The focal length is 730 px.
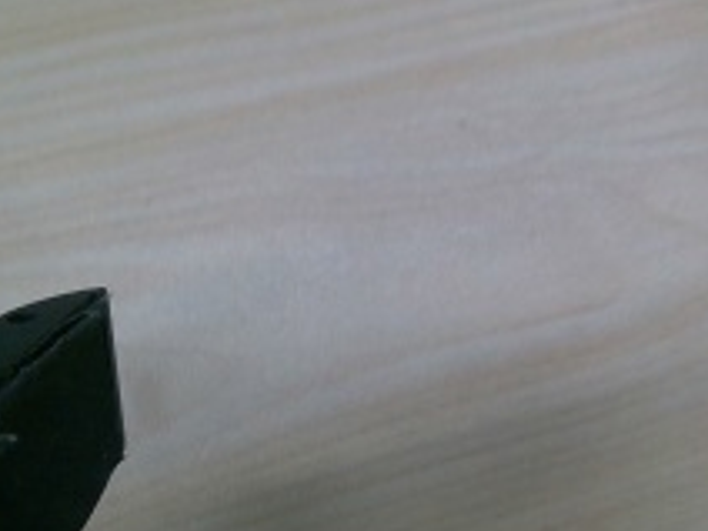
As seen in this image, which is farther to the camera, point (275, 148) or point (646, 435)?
point (275, 148)

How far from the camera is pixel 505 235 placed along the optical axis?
0.463 ft

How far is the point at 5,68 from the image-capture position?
0.161 m

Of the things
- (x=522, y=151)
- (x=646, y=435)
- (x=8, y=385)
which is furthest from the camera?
(x=522, y=151)

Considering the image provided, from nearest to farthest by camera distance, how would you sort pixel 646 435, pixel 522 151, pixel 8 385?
pixel 8 385, pixel 646 435, pixel 522 151

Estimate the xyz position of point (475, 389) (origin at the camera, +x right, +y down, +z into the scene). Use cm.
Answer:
(2.3, 2.3, 13.2)

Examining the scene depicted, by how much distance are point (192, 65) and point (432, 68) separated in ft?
0.169

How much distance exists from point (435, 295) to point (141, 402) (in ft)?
0.189

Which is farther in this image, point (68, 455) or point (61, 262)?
point (61, 262)

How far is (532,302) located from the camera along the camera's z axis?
0.136m

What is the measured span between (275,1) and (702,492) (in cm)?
13.2

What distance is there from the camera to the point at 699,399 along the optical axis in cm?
12.8

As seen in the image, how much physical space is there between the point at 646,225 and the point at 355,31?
74mm

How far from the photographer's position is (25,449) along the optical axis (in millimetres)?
73

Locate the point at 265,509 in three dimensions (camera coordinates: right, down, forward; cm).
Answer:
(-1.5, 4.3, 12.7)

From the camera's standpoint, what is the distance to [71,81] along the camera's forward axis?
15.9 cm

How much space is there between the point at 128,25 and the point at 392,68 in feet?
0.193

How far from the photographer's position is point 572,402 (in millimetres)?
130

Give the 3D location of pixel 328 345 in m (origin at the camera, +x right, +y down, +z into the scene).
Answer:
(-0.004, 0.015, 0.136)

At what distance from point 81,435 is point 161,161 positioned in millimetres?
79

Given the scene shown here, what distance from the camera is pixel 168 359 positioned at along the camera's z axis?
13.7cm

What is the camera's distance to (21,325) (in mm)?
82
